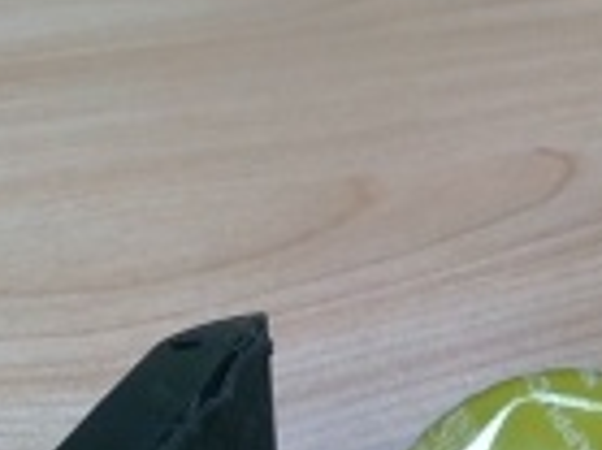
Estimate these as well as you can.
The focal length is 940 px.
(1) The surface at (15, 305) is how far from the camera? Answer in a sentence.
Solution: Measured from the camera, the surface at (15, 305) is 0.164 m away.
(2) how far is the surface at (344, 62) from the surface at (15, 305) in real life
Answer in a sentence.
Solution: A straight line from the surface at (15, 305) to the surface at (344, 62) would be 0.083 m long.
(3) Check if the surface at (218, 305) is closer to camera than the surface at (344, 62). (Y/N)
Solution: Y.
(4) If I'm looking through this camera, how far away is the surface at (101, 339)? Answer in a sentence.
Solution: The camera sees the surface at (101, 339) at a depth of 0.160 m.
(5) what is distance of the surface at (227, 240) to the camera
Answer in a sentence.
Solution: The depth of the surface at (227, 240) is 0.173 m.
